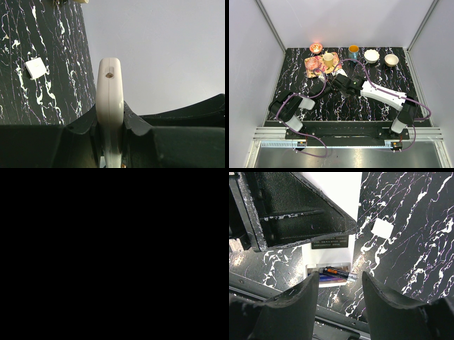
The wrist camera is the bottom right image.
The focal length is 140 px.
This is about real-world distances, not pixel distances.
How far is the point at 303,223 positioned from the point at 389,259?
0.29 m

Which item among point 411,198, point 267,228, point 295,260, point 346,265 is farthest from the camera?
point 411,198

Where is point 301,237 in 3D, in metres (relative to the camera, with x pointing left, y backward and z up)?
(0.034, -0.115, 0.016)

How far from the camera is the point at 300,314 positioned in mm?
82

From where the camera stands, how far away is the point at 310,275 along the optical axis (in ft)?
0.43

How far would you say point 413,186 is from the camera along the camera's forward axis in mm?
313

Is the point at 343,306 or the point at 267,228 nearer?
the point at 267,228

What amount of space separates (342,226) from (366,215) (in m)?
0.20

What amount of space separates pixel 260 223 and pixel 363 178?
25.8cm

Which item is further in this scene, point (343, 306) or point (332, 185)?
point (343, 306)

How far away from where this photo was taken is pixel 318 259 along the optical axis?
140 millimetres

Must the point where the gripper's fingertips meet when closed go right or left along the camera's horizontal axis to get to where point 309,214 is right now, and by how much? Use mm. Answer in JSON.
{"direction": "left", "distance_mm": 25}

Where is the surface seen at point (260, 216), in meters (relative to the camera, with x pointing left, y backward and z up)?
(0.056, -0.093, 0.028)

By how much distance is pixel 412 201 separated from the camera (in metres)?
0.32

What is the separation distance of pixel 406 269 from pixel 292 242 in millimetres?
342

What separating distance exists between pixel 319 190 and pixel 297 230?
37mm

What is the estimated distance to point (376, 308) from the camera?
3.56 inches

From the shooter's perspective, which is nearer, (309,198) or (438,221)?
(309,198)

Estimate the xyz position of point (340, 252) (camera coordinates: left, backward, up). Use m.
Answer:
(0.003, -0.143, 0.005)

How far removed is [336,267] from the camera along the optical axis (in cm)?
15.1

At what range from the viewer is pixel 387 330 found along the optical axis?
0.234 ft

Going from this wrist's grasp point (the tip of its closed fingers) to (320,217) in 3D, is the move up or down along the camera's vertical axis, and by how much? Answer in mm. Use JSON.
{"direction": "up", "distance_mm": 53}

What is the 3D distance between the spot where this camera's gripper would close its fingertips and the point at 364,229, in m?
0.19

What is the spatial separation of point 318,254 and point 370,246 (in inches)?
8.45

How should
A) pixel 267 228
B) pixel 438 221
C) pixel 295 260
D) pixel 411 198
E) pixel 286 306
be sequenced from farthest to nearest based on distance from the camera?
pixel 438 221, pixel 411 198, pixel 295 260, pixel 267 228, pixel 286 306

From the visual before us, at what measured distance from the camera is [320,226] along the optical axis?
0.12 m

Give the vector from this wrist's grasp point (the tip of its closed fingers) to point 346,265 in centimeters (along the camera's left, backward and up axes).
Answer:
(-0.6, -0.4, 1.0)
